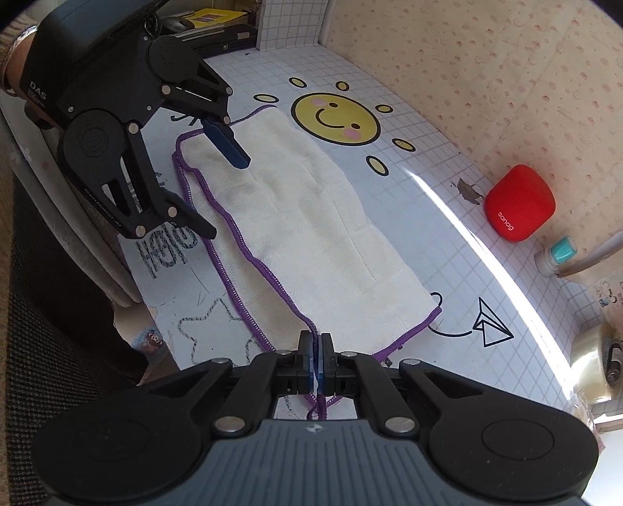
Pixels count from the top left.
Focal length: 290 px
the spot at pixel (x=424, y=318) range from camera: 219 millimeters
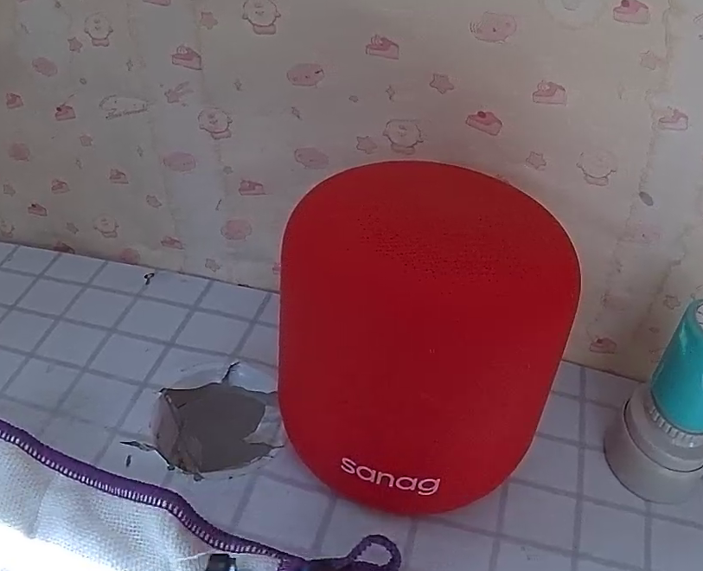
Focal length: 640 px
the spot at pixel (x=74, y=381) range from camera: 210 millimeters
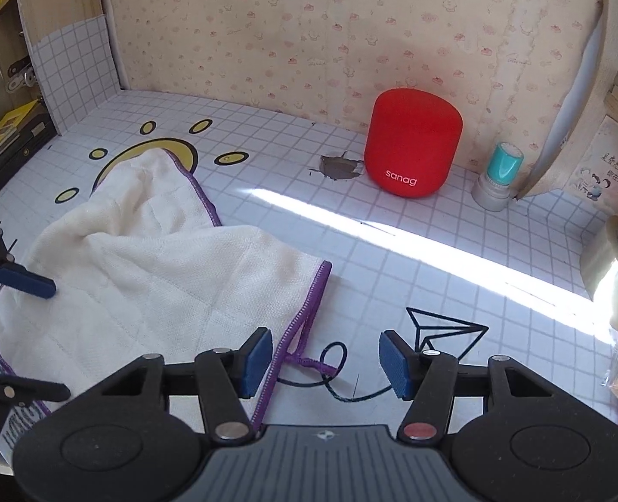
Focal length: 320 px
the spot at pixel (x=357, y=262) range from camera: 218 millimeters
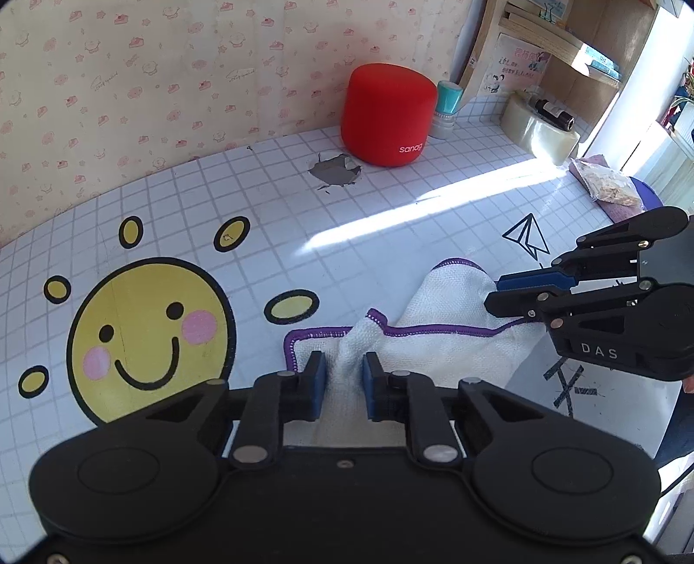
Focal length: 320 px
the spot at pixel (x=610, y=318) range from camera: 106 millimeters
